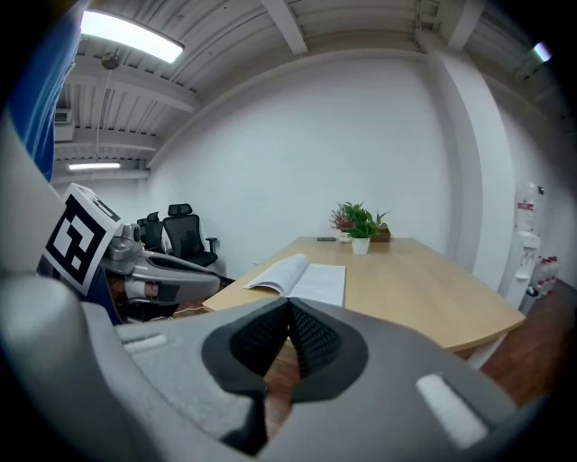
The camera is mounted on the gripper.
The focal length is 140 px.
The scene depth at the book at pixel (302, 276) is 0.51 m.
The distance from the spot at (191, 208) to the book at pixel (302, 276) is 2.04 m.
The depth of the spot at (191, 208) is 1.77 m.
In terms of distance to the camera, between the spot at (315, 126) and the spot at (213, 148) the larger belongs to the spot at (213, 148).
As for the spot at (304, 131) and the spot at (241, 161), the farther away is the spot at (241, 161).
The vector from the spot at (315, 126) to the spot at (304, 131) has a length of 0.11 m.
In camera coordinates, the spot at (279, 164) has a depth of 1.26 m.
Measured point to point, the spot at (241, 161) and the spot at (213, 148) are 0.62 m apart.
